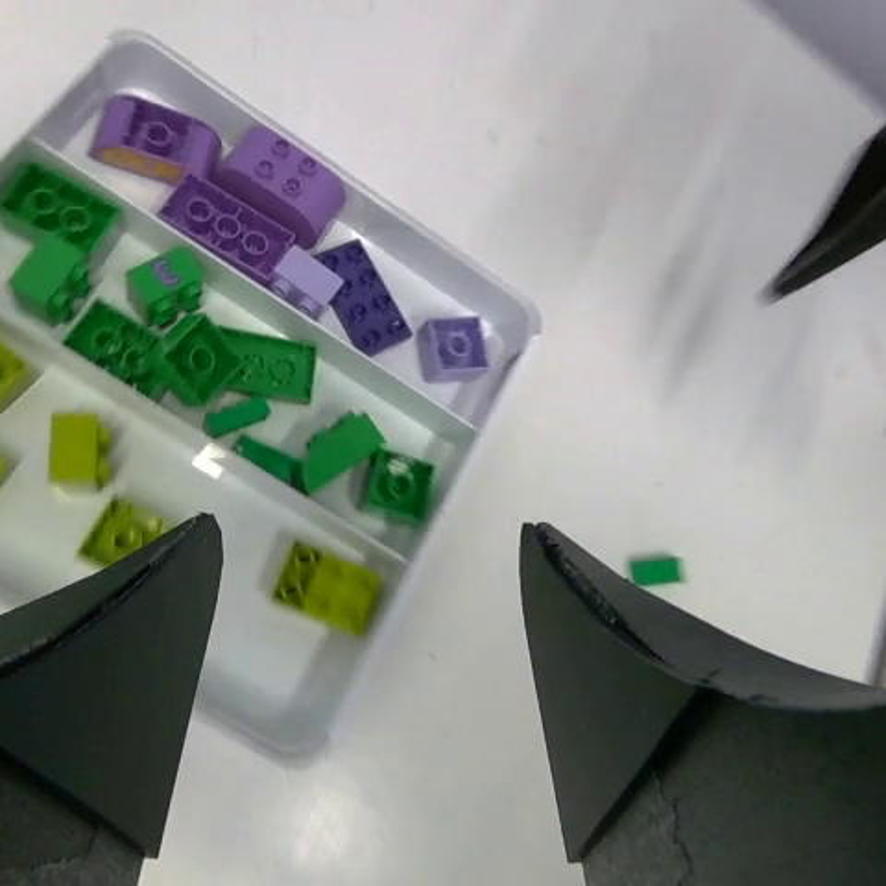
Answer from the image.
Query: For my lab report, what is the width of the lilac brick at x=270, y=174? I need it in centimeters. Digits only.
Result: 3.7
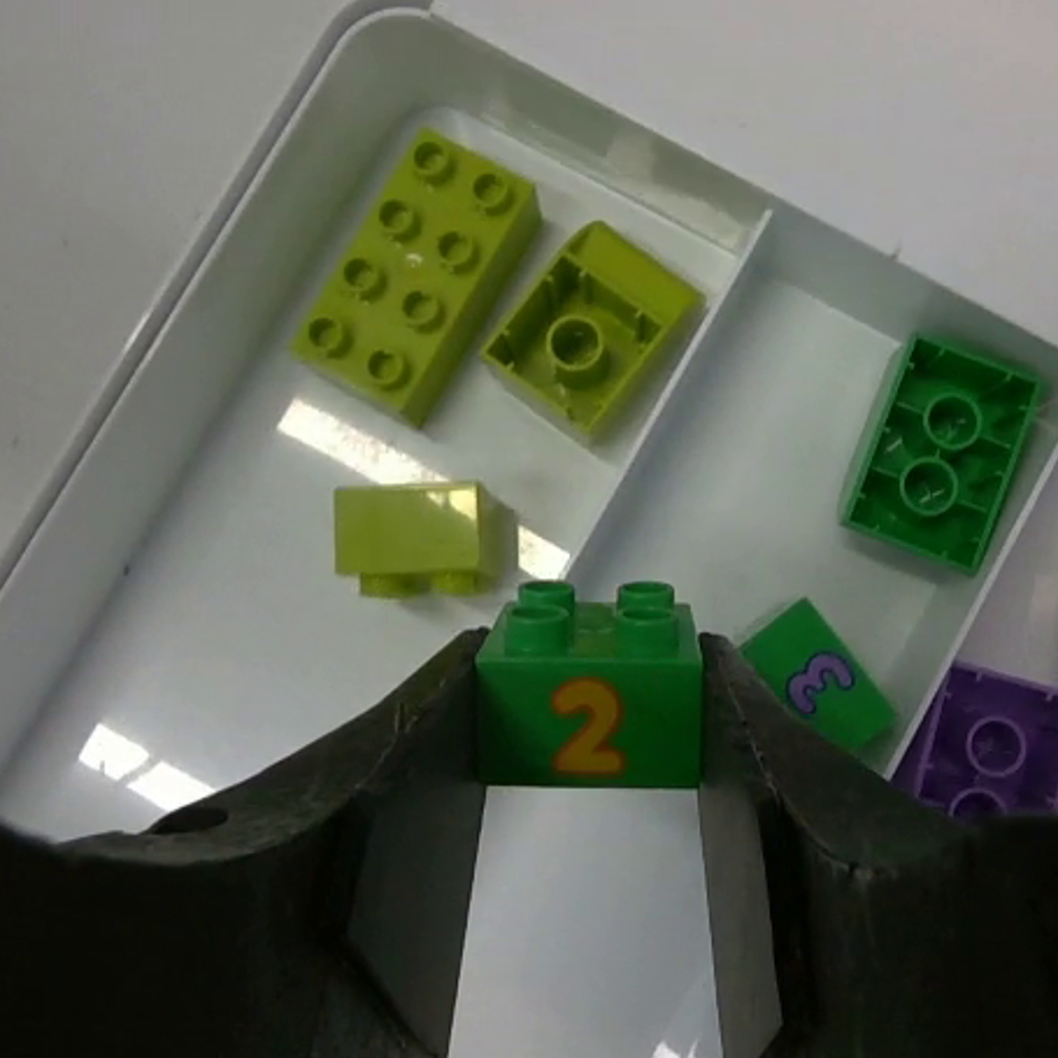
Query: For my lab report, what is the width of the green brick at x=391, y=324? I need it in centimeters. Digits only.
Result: 3.5
